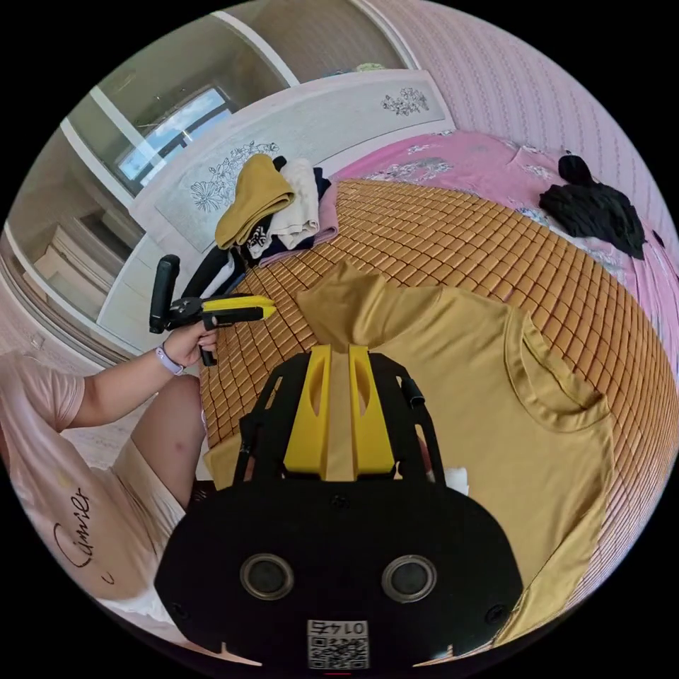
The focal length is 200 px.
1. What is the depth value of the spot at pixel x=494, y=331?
0.213 metres
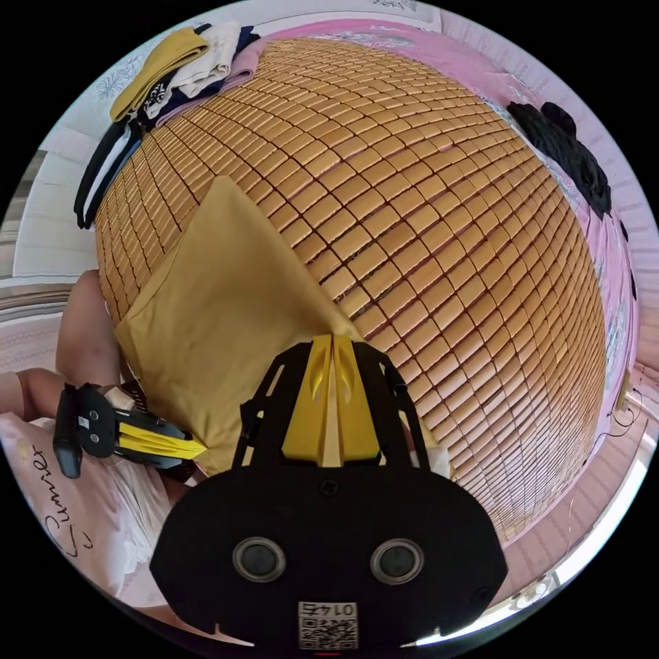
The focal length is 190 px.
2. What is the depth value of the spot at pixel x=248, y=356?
0.190 metres
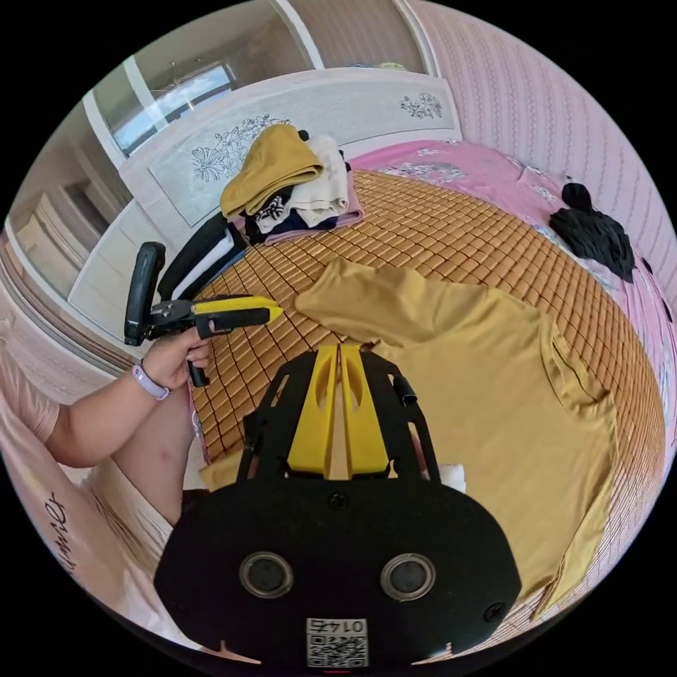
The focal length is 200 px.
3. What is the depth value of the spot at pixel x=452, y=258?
0.296 metres
